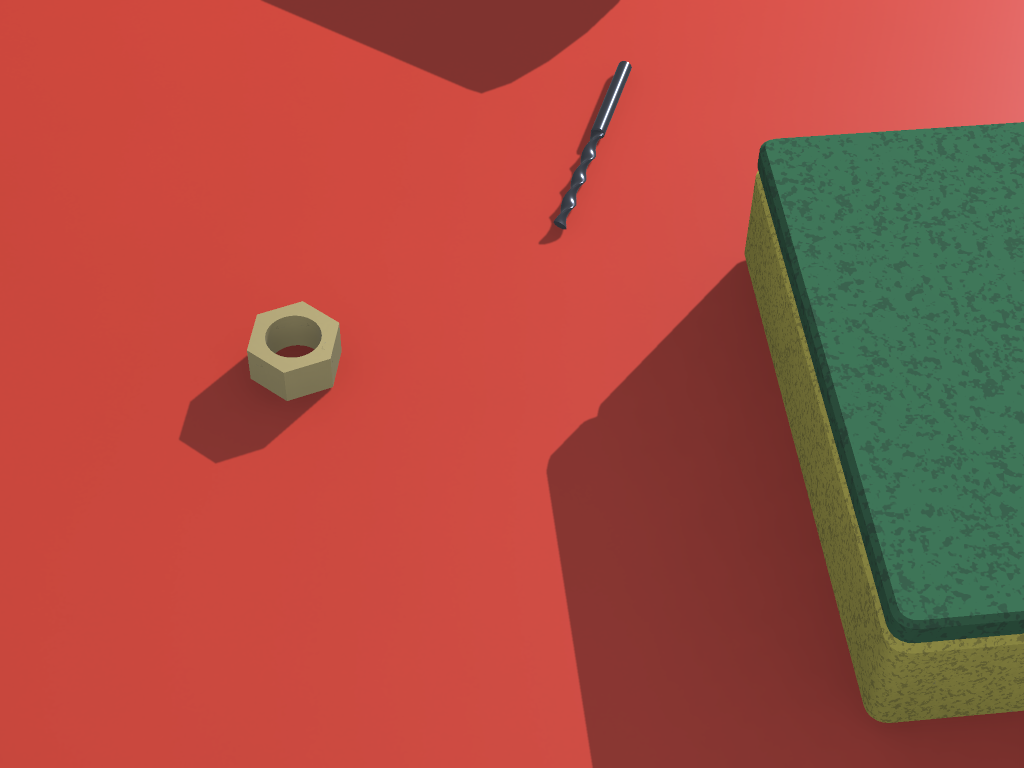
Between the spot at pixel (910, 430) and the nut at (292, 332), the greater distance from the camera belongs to the nut at (292, 332).
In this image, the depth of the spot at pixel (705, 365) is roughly 15 in.
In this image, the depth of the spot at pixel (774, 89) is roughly 17 in.
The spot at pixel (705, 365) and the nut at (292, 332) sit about 3 in from each other.
